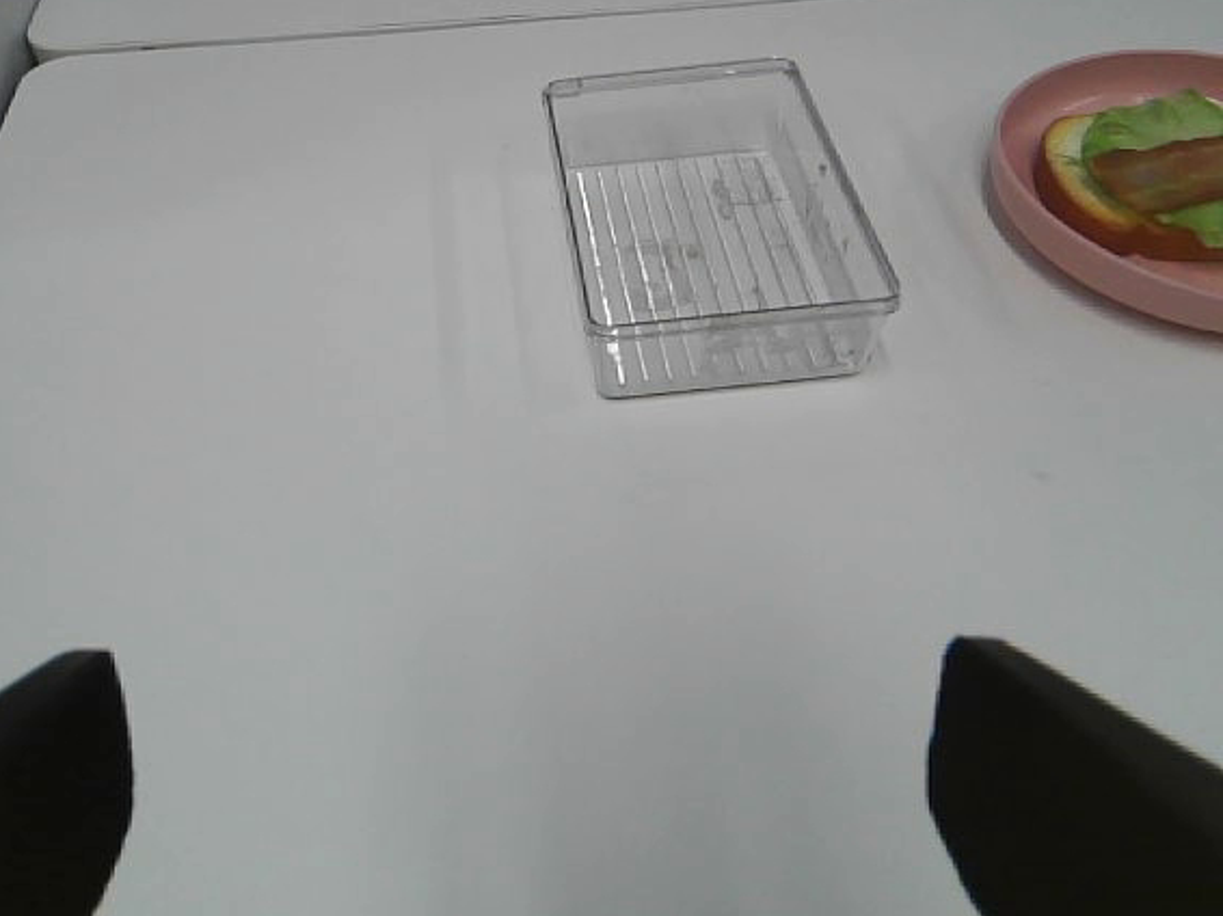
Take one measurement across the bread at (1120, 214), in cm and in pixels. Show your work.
Physical size ≈ 9.0 cm
Edges: (1044, 135), (1163, 258)
Apparent size = √((1163 − 1044)² + (258 − 135)²) = 171 px
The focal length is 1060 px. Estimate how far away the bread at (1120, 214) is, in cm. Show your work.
Depth = focal length × physical size / apparent size = 1060 × 9.0 / 171 = 55.8 cm
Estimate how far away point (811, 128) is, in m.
0.53
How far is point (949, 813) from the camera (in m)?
0.12
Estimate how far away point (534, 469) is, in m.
0.46
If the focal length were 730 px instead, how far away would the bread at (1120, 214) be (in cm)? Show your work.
Depth = focal length × physical size / apparent size = 730 × 9.0 / 171 = 38.4 cm
